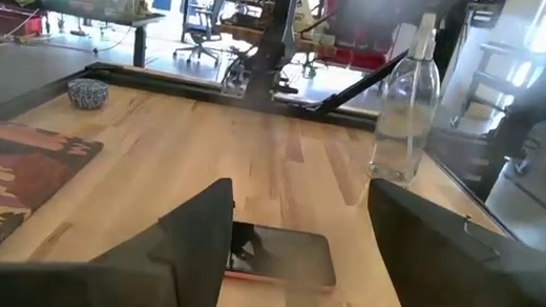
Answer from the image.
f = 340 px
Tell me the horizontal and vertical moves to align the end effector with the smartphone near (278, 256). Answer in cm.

1 cm to the left, 17 cm down

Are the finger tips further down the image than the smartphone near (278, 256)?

No

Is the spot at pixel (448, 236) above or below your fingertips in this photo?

Below

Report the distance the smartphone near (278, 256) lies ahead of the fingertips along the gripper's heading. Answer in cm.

Around 18 cm

